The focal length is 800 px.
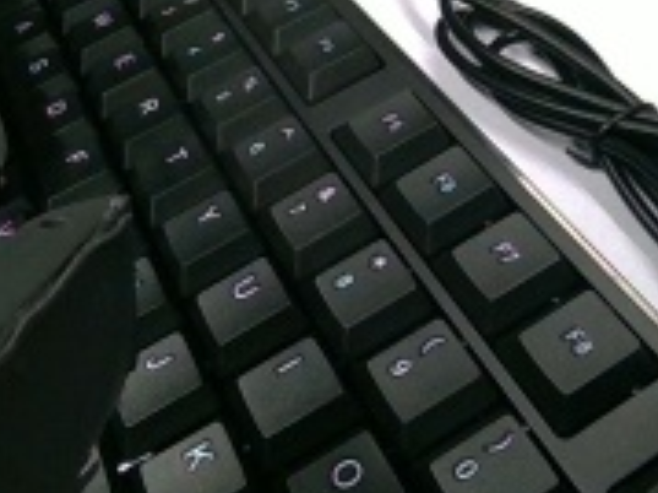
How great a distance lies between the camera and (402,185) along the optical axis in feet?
0.47

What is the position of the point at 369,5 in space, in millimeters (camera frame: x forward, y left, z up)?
(212, -11, 65)

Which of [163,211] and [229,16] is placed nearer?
[163,211]

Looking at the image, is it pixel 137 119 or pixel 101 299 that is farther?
pixel 137 119

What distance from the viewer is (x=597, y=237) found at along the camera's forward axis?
0.16 meters

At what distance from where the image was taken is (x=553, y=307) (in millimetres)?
125

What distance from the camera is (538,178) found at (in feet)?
0.55

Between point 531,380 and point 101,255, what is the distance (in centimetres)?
6.8

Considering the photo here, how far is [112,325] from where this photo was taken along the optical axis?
3.40 inches

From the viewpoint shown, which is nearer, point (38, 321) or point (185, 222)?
point (38, 321)

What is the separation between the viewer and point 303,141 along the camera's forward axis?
0.16m

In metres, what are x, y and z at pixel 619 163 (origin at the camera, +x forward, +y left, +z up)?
(0.156, -0.058, 0.016)

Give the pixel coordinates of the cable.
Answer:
(604,134)

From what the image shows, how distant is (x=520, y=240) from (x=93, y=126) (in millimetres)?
101

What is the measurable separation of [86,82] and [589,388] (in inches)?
5.31

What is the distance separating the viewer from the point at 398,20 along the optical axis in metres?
0.20

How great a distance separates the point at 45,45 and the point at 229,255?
3.58 inches

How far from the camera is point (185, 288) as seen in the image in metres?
0.14
